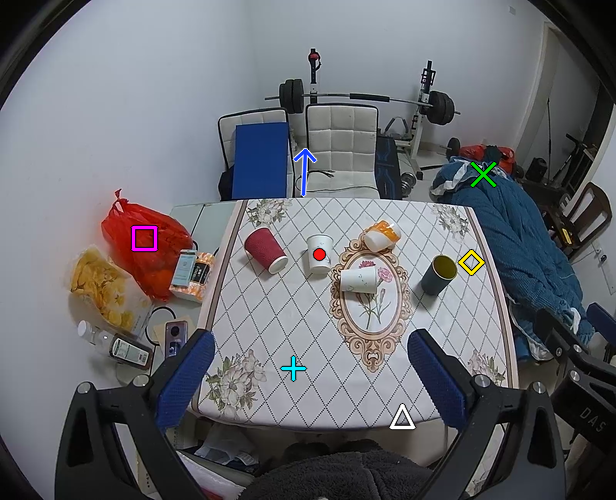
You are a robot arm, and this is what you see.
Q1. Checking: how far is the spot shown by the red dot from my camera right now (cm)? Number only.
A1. 61.2

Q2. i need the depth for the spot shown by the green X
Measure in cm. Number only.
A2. 138.4

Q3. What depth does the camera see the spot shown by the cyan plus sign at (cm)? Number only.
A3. 51.2

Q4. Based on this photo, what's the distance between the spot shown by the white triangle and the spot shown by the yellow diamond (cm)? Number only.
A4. 51.2

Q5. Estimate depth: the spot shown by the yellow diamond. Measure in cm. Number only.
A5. 63.6

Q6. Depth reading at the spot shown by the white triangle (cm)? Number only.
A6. 42.7

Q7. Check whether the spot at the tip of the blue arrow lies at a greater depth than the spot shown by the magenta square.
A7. Yes.

